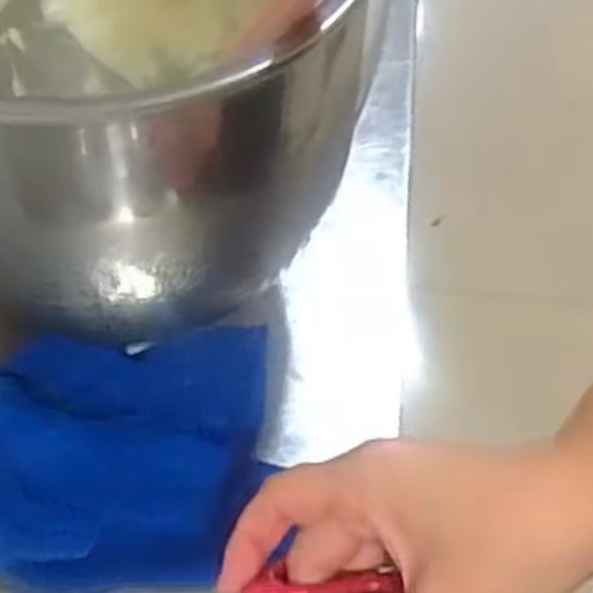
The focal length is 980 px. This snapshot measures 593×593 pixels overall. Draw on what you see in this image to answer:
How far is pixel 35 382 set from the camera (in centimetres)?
46.8

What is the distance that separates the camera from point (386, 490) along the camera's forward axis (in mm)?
327

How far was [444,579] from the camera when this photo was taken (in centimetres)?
31.2

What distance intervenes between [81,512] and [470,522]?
191 millimetres

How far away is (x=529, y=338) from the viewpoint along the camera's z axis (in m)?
1.62

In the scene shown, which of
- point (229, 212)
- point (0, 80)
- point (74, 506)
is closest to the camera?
point (229, 212)

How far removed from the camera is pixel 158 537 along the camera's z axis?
435mm

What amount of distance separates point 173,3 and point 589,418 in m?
0.33

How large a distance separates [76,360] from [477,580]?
0.796ft

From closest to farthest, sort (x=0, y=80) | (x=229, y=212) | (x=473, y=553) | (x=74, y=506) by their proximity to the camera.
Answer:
1. (x=473, y=553)
2. (x=229, y=212)
3. (x=74, y=506)
4. (x=0, y=80)

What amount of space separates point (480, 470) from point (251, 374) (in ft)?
0.65

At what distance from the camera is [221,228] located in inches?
14.71

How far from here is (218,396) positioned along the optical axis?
48.8 centimetres

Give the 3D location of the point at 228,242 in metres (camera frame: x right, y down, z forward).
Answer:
(-0.027, -0.021, 0.382)

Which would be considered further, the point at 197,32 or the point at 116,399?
the point at 197,32

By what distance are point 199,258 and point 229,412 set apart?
0.412 ft

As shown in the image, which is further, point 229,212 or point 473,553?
point 229,212

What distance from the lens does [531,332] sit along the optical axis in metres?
1.62

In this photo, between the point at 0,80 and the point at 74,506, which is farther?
the point at 0,80

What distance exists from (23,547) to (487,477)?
20.8 cm

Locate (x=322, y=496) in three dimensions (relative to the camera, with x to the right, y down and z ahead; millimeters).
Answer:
(9, 68, 339)

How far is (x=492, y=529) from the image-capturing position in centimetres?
31.3

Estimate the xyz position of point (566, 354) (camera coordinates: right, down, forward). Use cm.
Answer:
(43.5, 9.2, 161.8)
